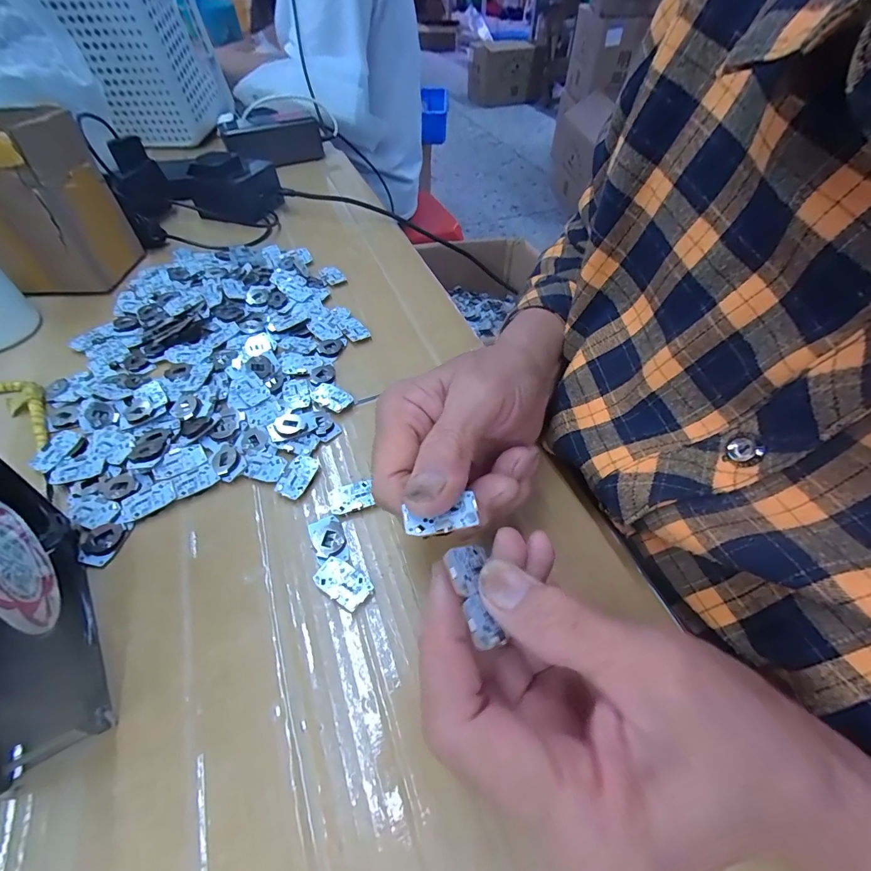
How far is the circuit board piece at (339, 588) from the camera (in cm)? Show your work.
Opposite edges: (321, 565), (364, 601)
True size: about 3.0 cm
Size in the image = sqrt((364 - 321)^2 + (601 - 565)^2) = 56 px
Focal length: about 410 px
Depth = focal length * true size / size in the image = 410 * 3.0 / 56 = 22.0 cm
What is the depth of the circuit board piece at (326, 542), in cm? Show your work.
Opposite edges: (328, 514), (341, 560)
True size: about 2.7 cm
Size in the image = sqrt((341 - 328)^2 + (560 - 514)^2) = 48 px
Depth = focal length * true size / size in the image = 410 * 2.7 / 48 = 23.1 cm
